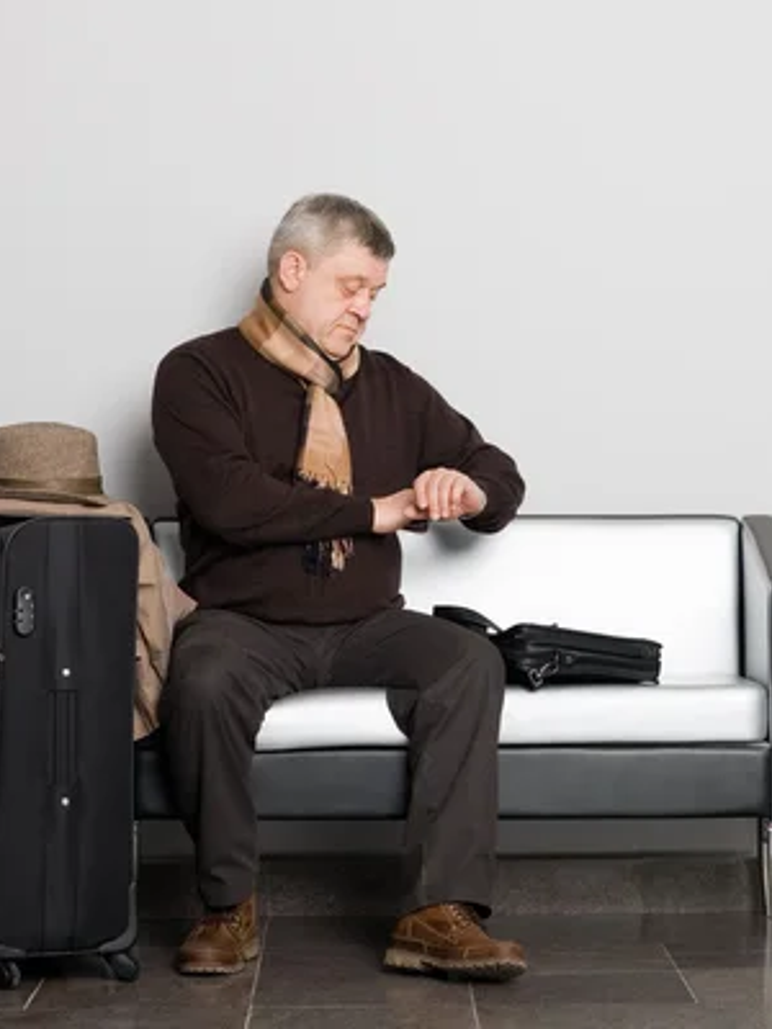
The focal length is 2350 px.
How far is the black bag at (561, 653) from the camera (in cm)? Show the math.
Edges: (432, 613), (662, 653)
Actual span ~ 38.3 cm
Span in the image = sqrt((662 - 432)**2 + (653 - 613)**2) = 233 px
Distance from the camera = focal length * actual span / span in the image = 2350 * 38.3 / 233 = 386.3 cm
